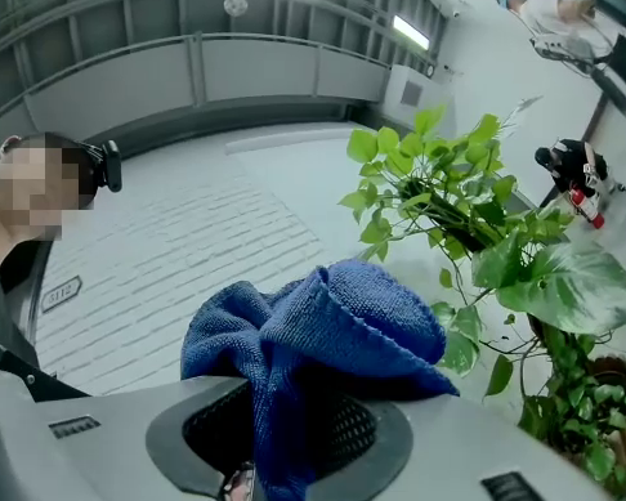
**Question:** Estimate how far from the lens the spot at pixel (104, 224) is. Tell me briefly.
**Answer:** Roughly 79.7 cm from the viewpoint.

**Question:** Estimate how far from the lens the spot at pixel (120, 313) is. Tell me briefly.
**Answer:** Roughly 52.3 cm from the viewpoint.

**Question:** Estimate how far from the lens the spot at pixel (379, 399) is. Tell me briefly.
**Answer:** Roughly 6.1 cm from the viewpoint.

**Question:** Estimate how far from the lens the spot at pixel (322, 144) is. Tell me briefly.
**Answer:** Roughly 188.2 cm from the viewpoint.

